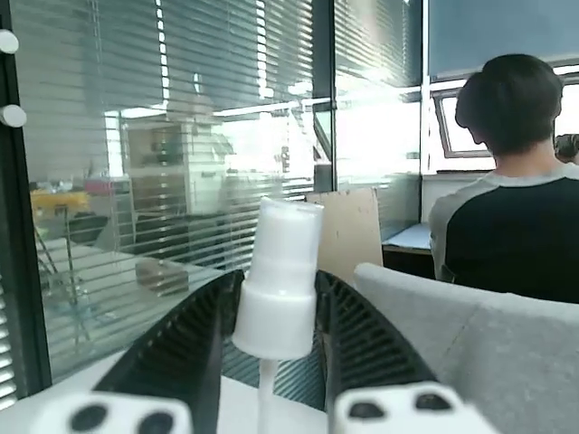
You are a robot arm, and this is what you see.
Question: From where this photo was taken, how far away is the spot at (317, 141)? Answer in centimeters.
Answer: 146.1

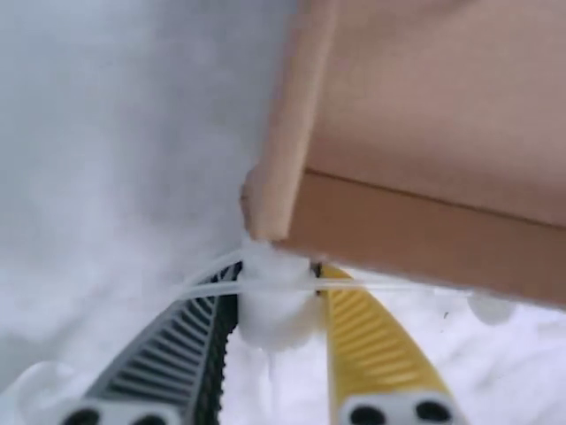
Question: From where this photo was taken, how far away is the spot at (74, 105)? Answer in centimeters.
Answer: 10.0

